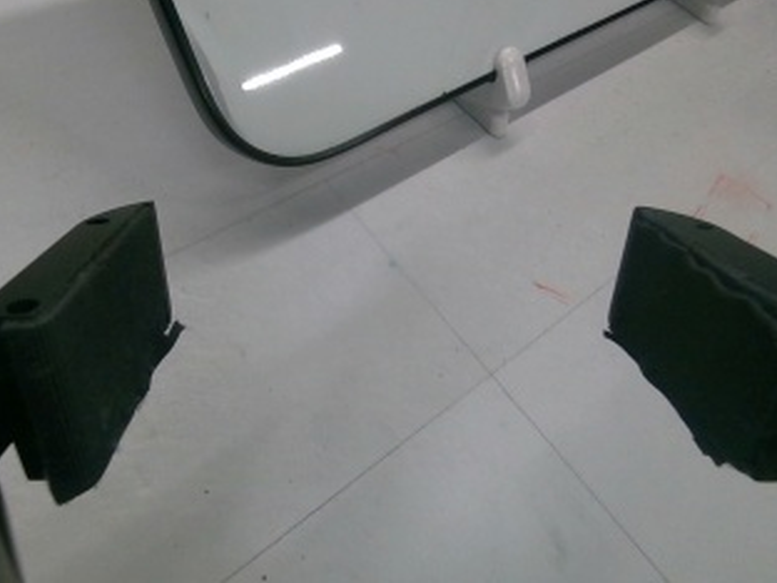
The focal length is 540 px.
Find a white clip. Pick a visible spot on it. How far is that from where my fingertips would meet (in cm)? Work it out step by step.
Where the fingertips would meet: at (382, 260), depth: about 10.8 cm
White clip: at (496, 98), depth: about 21.3 cm
Ahead = object depth - fingertip depth = 21.3 - 10.8 = 10.5 cm
Right of the fingertips: about 5.0 cm
Down from the fingertips: about -6.9 cm
Straight-line distance = sqrt(ahead^2 + right^2 + down^2) = sqrt(10.5^2 + 5.0^2 + (-6.9)^2) = 13.5 cm
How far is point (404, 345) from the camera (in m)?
0.175
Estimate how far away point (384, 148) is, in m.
0.217
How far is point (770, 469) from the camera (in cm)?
7.0
